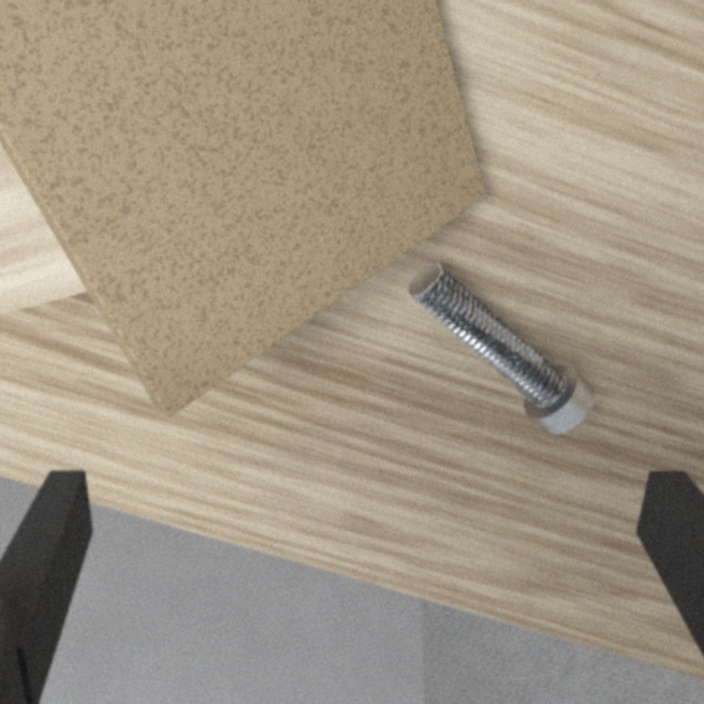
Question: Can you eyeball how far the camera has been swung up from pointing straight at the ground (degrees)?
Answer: 38 degrees.

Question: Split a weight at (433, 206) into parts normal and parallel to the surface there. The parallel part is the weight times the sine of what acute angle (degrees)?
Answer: 39 degrees.

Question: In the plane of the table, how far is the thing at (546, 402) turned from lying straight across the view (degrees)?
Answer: 45 degrees.

